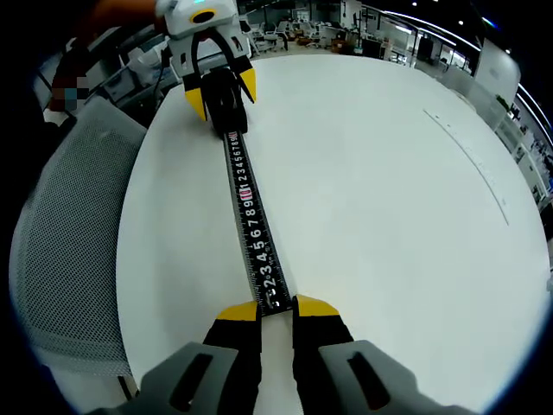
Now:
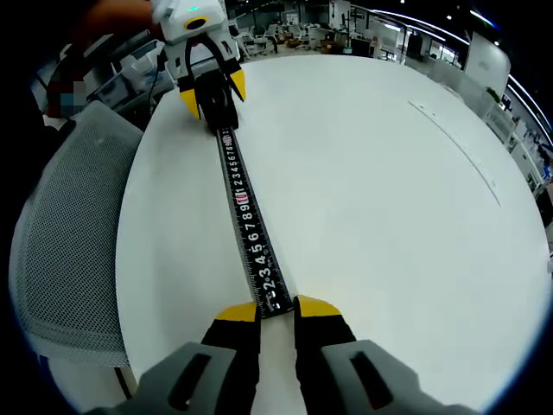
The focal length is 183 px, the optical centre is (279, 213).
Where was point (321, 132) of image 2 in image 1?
[334, 138]
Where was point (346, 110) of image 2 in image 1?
[359, 114]
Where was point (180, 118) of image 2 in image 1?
[184, 118]
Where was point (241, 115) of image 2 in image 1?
[250, 118]
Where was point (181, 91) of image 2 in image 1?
[187, 90]
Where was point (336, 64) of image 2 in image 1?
[346, 65]
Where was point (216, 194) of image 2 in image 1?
[222, 201]
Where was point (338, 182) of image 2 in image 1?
[350, 194]
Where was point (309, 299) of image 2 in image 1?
on the gripper
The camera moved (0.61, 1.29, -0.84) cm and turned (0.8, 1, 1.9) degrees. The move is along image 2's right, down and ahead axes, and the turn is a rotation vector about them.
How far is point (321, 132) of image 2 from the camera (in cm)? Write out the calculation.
In image 1: (334, 138)
Lens distortion: too large to triangulate
Estimated depth ≈ 21.8 cm
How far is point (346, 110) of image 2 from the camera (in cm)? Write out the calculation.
In image 1: (359, 114)
Lens distortion: too large to triangulate
Estimated depth ≈ 24.8 cm
